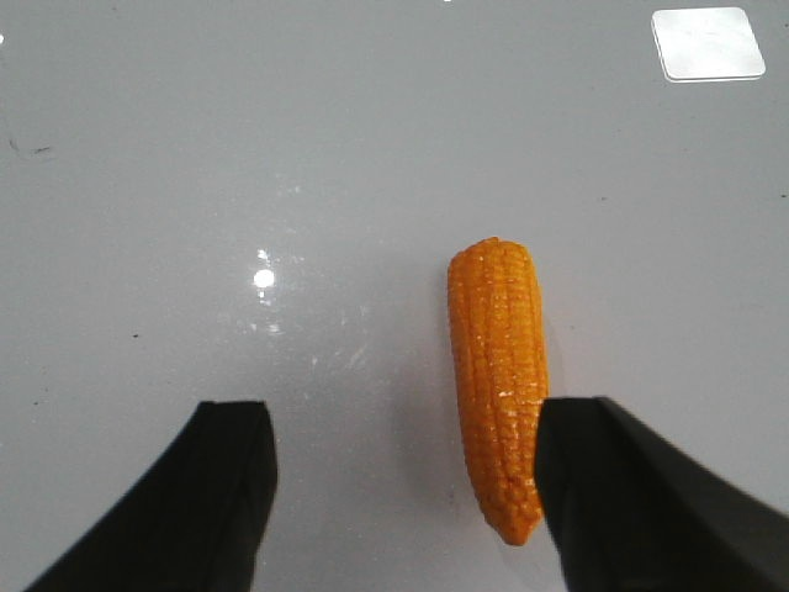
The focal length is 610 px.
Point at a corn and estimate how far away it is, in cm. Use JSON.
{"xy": [494, 290], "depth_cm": 27.6}
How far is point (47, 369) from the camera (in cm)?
31.9
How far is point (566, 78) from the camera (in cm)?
39.8
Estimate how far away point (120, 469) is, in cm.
29.3
